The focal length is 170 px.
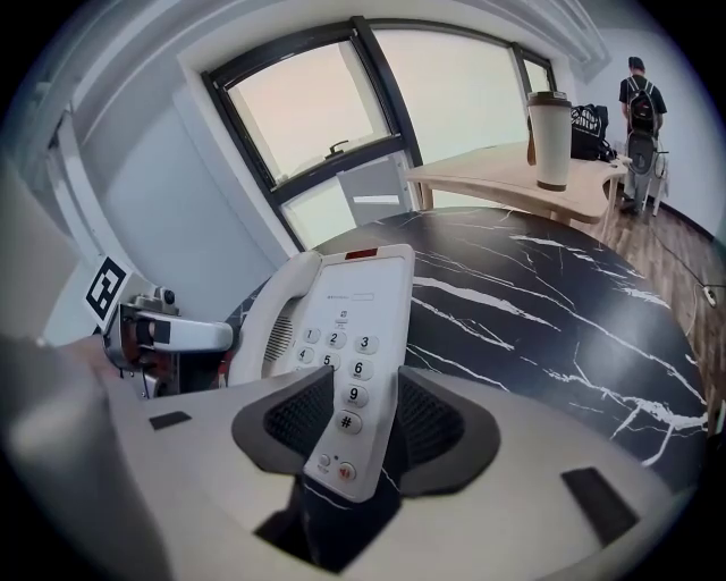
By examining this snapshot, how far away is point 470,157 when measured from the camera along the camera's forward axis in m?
0.592

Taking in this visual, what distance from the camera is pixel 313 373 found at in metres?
0.096

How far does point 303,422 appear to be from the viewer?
7.5cm

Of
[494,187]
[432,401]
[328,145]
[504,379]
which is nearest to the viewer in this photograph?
[432,401]

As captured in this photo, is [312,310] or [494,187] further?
[494,187]

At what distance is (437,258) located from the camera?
0.777ft

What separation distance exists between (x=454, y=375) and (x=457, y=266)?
5.63 inches

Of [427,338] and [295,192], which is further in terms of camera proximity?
[295,192]

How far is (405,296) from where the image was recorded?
0.444 feet

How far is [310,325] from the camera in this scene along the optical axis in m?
0.152

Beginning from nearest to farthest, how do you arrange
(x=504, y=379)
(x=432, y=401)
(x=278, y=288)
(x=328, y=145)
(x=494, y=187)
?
(x=432, y=401), (x=504, y=379), (x=278, y=288), (x=494, y=187), (x=328, y=145)

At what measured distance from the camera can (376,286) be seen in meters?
0.147

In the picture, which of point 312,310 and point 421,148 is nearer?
point 312,310

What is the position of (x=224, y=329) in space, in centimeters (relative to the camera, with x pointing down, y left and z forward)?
(3.4, 10.9, 11.1)

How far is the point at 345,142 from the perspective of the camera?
848 millimetres

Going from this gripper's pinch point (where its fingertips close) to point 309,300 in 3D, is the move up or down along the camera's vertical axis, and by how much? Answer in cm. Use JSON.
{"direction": "up", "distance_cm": 3.9}

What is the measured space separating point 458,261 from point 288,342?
0.745 ft

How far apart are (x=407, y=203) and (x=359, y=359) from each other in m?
0.429

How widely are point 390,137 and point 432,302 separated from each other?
113.4 cm

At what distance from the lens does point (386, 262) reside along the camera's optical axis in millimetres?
157

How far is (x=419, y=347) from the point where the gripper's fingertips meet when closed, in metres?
0.076

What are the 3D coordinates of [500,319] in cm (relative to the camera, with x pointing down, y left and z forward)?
(3.2, -13.2, 13.7)

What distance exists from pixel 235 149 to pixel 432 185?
955 mm

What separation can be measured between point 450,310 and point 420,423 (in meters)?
0.120

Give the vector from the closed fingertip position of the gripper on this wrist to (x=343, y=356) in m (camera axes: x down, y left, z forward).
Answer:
(0.001, 0.008, 0.018)

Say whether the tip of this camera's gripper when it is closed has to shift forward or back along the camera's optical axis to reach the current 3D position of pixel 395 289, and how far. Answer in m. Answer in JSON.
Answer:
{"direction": "forward", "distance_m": 0.033}

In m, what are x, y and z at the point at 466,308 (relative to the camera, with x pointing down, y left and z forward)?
(0.023, -0.108, 0.162)
